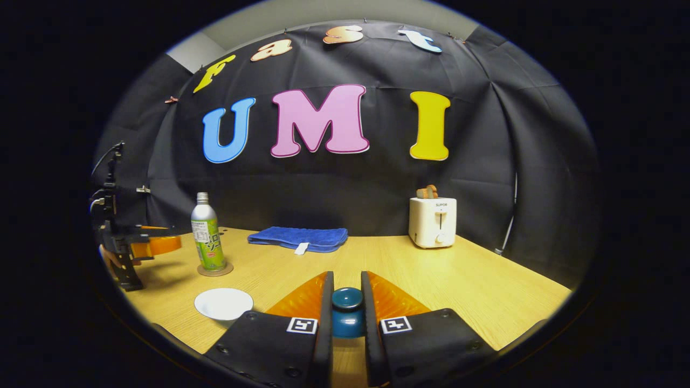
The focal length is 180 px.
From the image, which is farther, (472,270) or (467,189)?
(467,189)

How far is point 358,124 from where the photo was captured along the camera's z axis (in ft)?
1.874

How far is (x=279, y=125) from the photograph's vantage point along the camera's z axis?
57.9cm

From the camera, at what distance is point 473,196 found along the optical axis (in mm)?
549

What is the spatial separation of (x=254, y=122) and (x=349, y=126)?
398 millimetres

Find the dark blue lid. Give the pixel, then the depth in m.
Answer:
(346, 312), 0.090 m

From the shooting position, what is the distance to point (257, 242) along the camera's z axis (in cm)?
56.7

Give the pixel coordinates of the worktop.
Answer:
(485,285)

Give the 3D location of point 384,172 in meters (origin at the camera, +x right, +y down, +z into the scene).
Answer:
(0.141, -0.110, 0.618)

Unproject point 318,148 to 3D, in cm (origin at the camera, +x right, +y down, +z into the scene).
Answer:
(-10.1, -20.9, 60.5)

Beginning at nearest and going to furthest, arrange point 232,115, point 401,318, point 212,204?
1. point 401,318
2. point 232,115
3. point 212,204

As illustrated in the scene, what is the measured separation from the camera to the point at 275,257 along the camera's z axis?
439 mm

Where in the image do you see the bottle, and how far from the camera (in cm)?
(206, 233), 27.1 cm

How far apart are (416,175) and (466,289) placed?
1.622 feet

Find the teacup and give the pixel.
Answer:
(223, 305)

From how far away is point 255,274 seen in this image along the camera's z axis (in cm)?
31.5

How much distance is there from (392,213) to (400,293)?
1.897ft

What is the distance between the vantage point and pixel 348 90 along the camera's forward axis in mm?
536

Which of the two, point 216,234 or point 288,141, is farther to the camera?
point 288,141

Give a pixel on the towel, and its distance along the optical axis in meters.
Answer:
(297, 237), 0.591 meters

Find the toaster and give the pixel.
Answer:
(432, 221)

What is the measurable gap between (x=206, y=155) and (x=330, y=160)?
0.621 metres

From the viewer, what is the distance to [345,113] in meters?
0.562
